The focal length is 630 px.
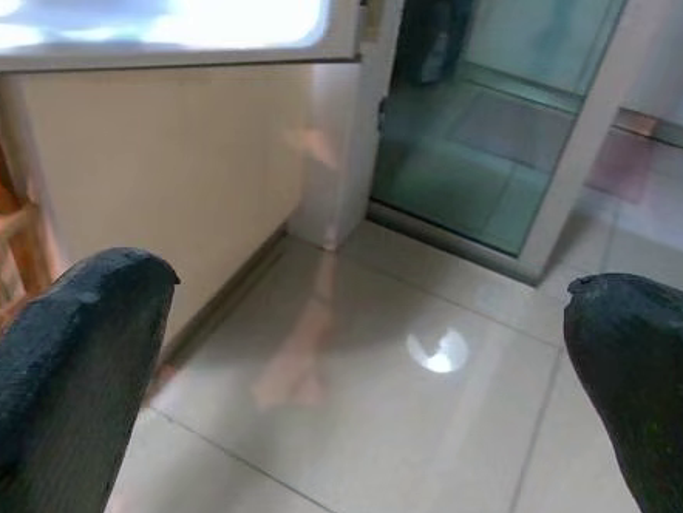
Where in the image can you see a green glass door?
(524, 95)

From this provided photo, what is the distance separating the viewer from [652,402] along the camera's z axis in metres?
0.082

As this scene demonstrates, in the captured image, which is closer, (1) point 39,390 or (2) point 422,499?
(1) point 39,390

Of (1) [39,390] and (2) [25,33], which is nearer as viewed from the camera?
(1) [39,390]

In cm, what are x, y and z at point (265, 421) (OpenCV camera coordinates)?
(-11.9, 25.3, 97.3)

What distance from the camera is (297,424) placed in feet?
3.201

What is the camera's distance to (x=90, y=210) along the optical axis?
2.268 ft

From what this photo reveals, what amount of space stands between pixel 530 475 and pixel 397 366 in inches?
10.24

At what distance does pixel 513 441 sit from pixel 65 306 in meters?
1.016

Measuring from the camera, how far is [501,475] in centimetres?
96.2

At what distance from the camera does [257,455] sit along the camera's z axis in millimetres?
937

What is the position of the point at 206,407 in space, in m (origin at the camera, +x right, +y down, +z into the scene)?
(-0.211, 0.233, 0.975)

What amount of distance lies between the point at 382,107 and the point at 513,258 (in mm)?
394

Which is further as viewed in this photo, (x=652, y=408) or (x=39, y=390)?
(x=652, y=408)

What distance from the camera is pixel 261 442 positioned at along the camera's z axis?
0.950 meters

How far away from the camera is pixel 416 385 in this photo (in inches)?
41.37

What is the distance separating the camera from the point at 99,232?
72.0cm

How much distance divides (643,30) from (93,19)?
82.8 cm
